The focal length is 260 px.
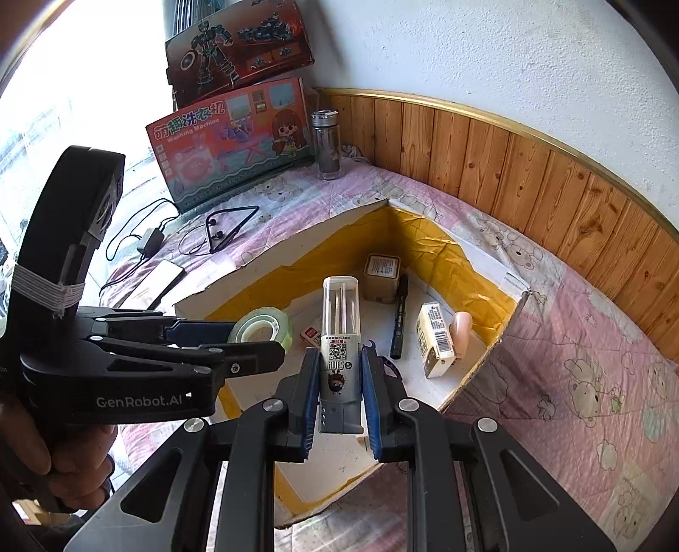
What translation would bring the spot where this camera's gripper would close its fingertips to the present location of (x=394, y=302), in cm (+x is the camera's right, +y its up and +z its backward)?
(6.8, 1.2, -19.7)

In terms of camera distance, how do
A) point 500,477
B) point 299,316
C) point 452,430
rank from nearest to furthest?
point 500,477 < point 452,430 < point 299,316

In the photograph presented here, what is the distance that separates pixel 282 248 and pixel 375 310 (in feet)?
0.457

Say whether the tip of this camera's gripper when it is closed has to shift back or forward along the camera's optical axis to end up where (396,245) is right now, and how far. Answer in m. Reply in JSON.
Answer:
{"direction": "forward", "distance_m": 0.214}

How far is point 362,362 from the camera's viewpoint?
11.1cm

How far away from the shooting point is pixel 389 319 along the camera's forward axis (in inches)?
12.44

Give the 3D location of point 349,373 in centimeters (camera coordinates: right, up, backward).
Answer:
(0.4, -3.9, -10.9)

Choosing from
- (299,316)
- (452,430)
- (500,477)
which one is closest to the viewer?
(500,477)

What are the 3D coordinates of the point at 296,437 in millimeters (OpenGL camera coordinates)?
(-14, -48, -71)

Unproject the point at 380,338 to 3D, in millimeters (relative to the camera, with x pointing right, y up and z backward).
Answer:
(47, -64, -302)

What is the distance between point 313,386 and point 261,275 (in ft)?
0.627

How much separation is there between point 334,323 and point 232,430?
6.7 cm

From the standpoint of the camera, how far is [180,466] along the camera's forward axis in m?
0.048

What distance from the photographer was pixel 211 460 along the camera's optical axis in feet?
0.201

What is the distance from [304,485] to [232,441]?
0.194 meters

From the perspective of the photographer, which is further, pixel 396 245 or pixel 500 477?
pixel 396 245

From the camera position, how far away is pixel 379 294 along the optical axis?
323 mm

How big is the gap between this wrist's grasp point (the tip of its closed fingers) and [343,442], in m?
0.149

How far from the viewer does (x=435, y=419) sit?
0.228 ft

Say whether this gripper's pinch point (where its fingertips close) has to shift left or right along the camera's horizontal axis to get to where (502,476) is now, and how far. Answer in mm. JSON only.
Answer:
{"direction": "right", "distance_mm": 42}

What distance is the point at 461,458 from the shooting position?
2.47 inches

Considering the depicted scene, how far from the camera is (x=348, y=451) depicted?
0.215m

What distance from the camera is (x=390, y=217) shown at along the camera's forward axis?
1.071 feet

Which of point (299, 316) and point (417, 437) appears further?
point (299, 316)

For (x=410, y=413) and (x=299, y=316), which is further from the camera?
(x=299, y=316)

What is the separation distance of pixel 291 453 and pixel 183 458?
33 mm

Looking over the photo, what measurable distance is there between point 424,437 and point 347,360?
0.177ft
